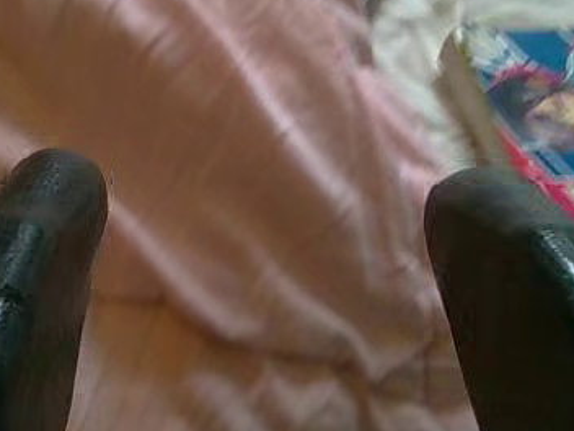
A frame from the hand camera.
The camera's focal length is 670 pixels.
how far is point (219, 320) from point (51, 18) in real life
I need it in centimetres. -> 11.7 centimetres
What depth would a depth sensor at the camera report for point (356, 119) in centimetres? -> 22.9 centimetres
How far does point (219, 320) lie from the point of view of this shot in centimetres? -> 21.0 centimetres
